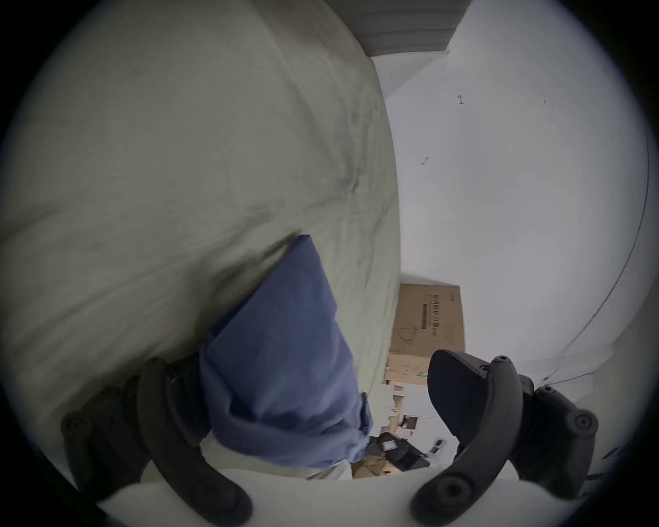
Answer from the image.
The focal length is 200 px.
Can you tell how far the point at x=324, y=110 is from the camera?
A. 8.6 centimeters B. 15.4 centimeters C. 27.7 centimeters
B.
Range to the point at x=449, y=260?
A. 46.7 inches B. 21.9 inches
A.
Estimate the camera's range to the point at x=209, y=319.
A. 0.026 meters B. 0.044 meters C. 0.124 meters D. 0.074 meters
D.
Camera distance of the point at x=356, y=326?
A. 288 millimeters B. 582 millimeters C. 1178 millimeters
A.
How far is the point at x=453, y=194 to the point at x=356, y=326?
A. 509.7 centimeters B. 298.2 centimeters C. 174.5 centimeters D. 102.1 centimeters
D.
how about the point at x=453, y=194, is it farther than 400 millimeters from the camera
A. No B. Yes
B.
